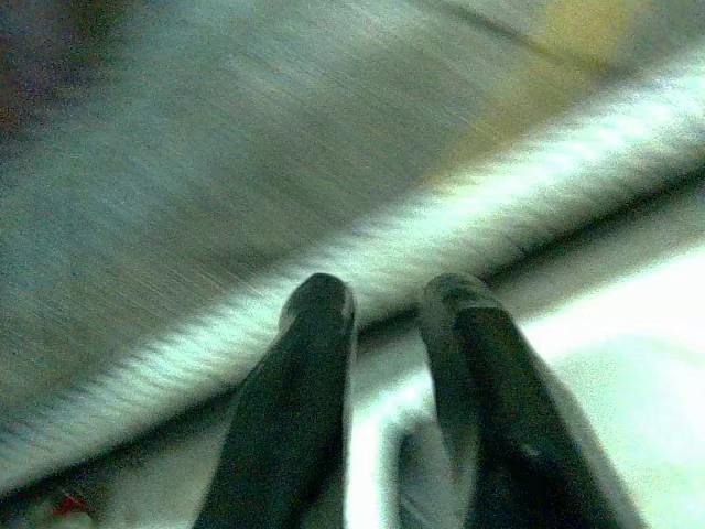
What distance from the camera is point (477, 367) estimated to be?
6.5 cm

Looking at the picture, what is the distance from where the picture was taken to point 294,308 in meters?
0.081

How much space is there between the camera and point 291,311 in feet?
0.267
